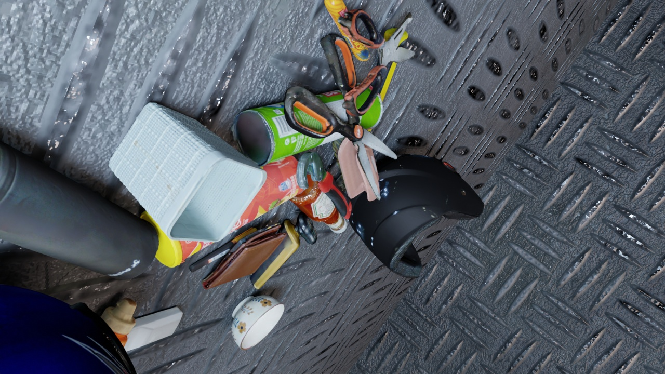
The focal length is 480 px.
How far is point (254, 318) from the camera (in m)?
0.90
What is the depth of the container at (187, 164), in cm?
46.6
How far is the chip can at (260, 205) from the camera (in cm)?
60.5
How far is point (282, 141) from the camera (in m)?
0.60
